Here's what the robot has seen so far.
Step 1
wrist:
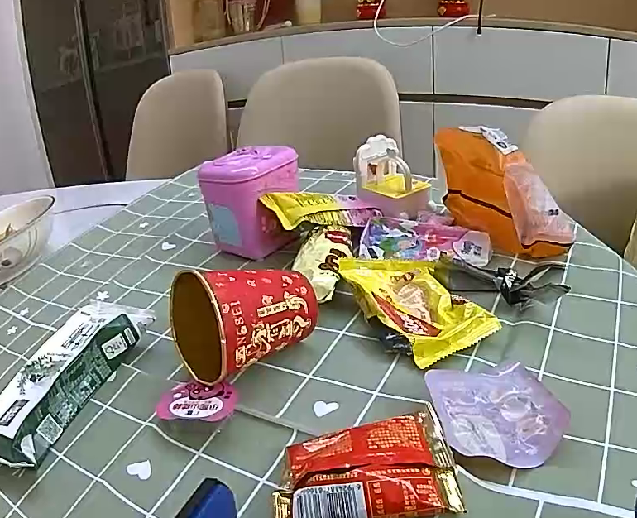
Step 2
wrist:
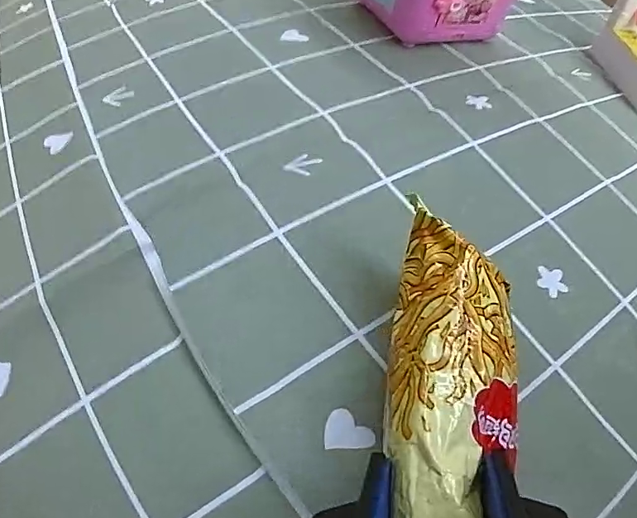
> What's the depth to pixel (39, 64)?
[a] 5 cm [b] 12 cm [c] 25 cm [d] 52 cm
[c]
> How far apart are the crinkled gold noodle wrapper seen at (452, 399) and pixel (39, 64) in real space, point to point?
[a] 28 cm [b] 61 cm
[a]
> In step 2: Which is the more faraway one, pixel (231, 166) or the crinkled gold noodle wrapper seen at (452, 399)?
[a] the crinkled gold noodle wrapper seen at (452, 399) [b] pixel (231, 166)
[b]
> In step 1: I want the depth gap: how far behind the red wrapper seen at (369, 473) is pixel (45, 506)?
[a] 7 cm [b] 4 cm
[b]
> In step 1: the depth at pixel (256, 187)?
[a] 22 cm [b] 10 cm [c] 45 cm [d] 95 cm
[c]
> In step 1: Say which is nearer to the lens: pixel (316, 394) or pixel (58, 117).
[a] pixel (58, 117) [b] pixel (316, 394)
[b]
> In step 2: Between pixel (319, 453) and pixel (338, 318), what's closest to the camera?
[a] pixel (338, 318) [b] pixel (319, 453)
[b]
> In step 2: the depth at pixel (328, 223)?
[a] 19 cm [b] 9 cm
[a]
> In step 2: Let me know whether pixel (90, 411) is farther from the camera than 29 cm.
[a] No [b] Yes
[a]
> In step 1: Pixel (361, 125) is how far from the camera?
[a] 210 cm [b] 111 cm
[b]
